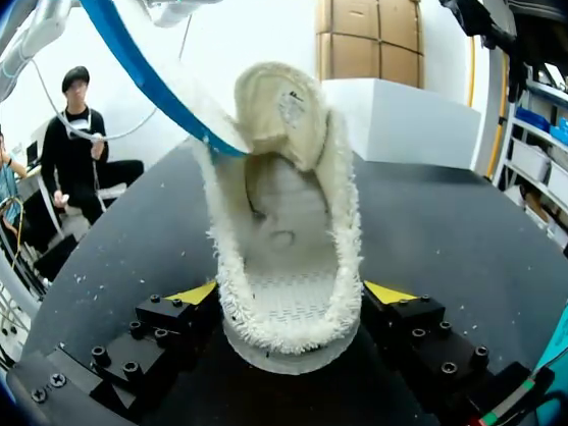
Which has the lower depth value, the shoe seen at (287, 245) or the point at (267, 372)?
That's the point at (267, 372).
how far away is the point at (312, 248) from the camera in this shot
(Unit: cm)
Close to 14.6 centimeters.
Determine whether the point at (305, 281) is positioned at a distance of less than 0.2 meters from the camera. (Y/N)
Y
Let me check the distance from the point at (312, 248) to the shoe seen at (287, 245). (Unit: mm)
Roughly 18 millimeters.
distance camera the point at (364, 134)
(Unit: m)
Maybe 0.335 meters.
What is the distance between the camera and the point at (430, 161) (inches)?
13.5 inches or so.
